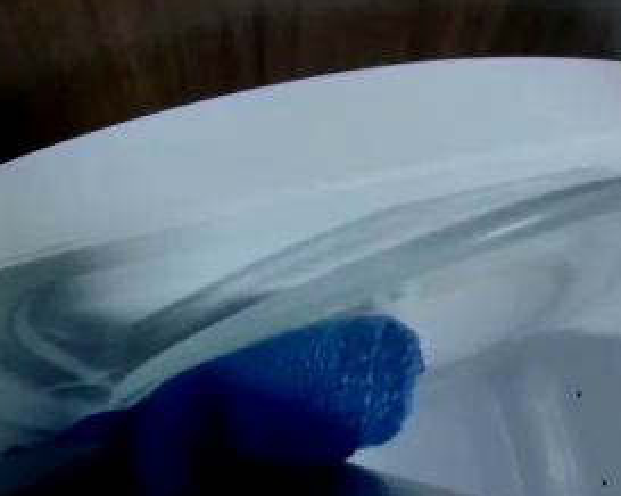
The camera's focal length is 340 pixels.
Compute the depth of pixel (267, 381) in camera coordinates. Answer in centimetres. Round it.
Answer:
Depth: 9cm.
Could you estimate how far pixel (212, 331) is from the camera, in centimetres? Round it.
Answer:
The depth is 9cm.
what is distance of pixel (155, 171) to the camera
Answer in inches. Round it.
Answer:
Maybe 2in.
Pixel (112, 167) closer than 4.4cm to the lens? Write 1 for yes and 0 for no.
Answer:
0
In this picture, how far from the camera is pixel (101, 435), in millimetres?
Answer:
Roughly 78mm from the viewpoint.
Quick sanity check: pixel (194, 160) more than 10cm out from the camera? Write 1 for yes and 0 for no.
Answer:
0
